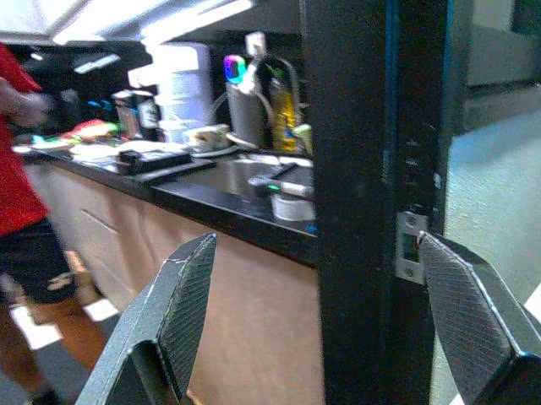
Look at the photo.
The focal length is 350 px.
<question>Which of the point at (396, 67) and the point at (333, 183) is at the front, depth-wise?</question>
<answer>The point at (396, 67)</answer>
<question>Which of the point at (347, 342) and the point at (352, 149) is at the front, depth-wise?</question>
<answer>The point at (352, 149)</answer>
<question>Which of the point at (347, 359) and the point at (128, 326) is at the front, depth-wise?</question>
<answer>The point at (128, 326)</answer>
